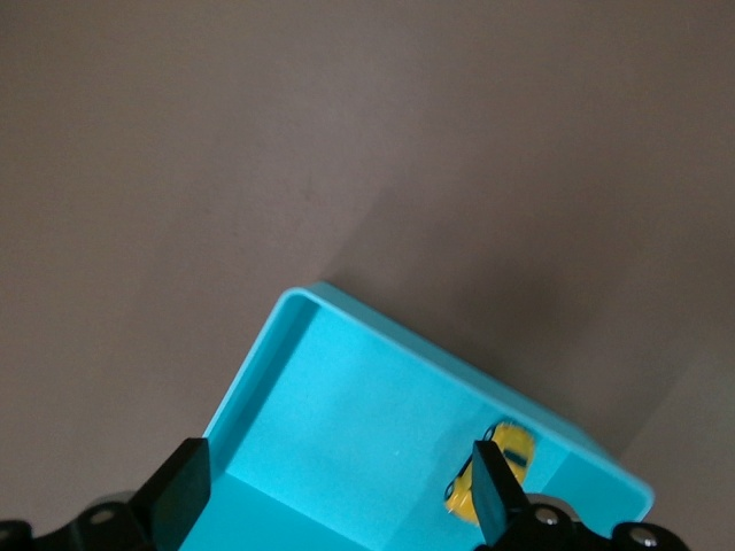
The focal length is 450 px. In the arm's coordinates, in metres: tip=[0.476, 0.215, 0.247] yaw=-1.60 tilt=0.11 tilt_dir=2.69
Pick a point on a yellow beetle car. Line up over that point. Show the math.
Yellow beetle car: at (513, 441)
Going straight down, the gripper lands at: (366, 329)
Offset right in the picture ~ 0.126 m
Offset up in the picture ~ -0.128 m
Picture right, in the arm's axes = (cos(yaw), sin(yaw)) = (cos(-1.60), sin(-1.60)) = (-0.029, -1.000)
Picture up, in the arm's axes = (-sin(yaw), cos(yaw)) = (1.000, -0.029)
Move = offset right * picture right + offset up * picture up = 0.126 * (-0.029, -1.000) + (-0.128) * (1.000, -0.029) = (-0.132, -0.122) m
Goal = tip + move = (0.476, 0.215) + (-0.132, -0.122) = (0.344, 0.093) m
Length of the move = sqrt((-0.132)**2 + (-0.122)**2) = 0.180 m
Lined up before the move (within 0.02 m)? 0.180 >= 0.02, so no
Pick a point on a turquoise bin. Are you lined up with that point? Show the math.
Turquoise bin: at (346, 425)
Going straight down, the gripper lands at: (366, 329)
Offset right in the picture ~ -0.028 m
Offset up in the picture ~ -0.129 m
Picture right, in the arm's axes = (cos(yaw), sin(yaw)) = (cos(-1.60), sin(-1.60)) = (-0.029, -1.000)
Picture up, in the arm's axes = (-sin(yaw), cos(yaw)) = (1.000, -0.029)
Move = offset right * picture right + offset up * picture up = -0.028 * (-0.029, -1.000) + (-0.129) * (1.000, -0.029) = (-0.128, 0.032) m
Goal = tip + move = (0.476, 0.215) + (-0.128, 0.032) = (0.348, 0.247) m
Length of the move = sqrt((-0.128)**2 + 0.032**2) = 0.132 m
Lined up (within 0.02 m)? 0.132 >= 0.02, so no
